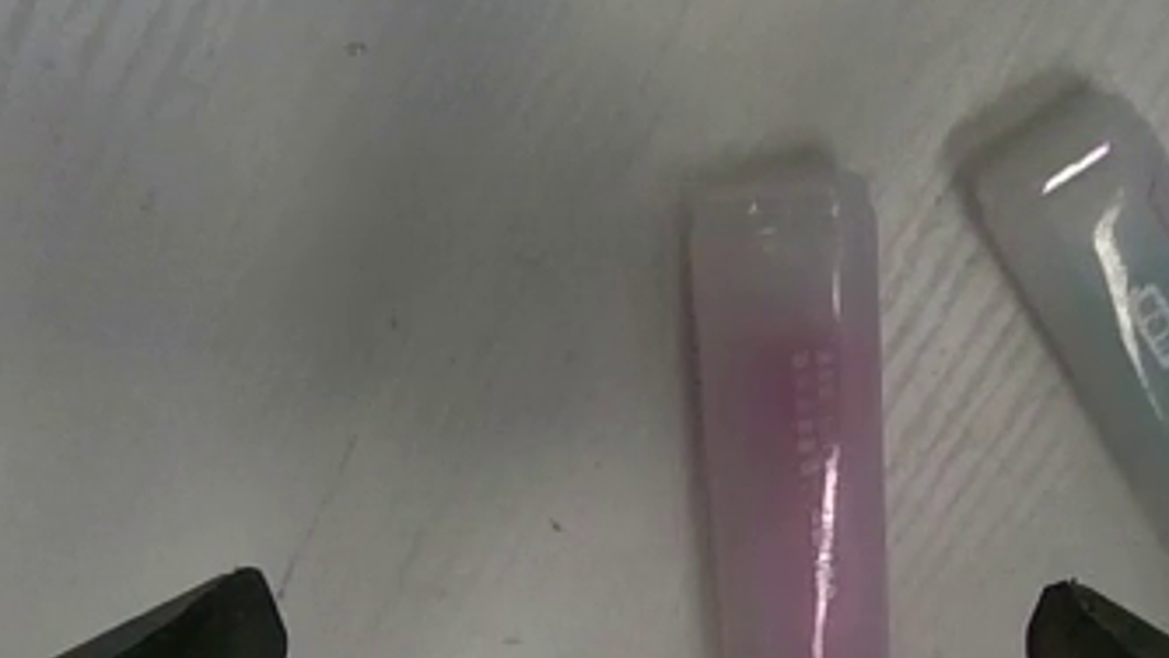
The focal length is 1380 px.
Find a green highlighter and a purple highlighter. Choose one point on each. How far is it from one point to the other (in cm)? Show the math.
Green highlighter: pixel (1100, 239), depth ≈ 17.3 cm
Purple highlighter: pixel (782, 239), depth ≈ 17.4 cm
Difference in the image plane ≈ 4.0 cm
Depth difference = 17.4 − 17.3 = 0.1 cm
Distance = √(difference in the image plane² + depth difference²) = √(4.0² + 0.1²) = 4.0 cm
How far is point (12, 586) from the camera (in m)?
0.183
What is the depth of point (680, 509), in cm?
19.1
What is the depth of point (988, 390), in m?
0.190
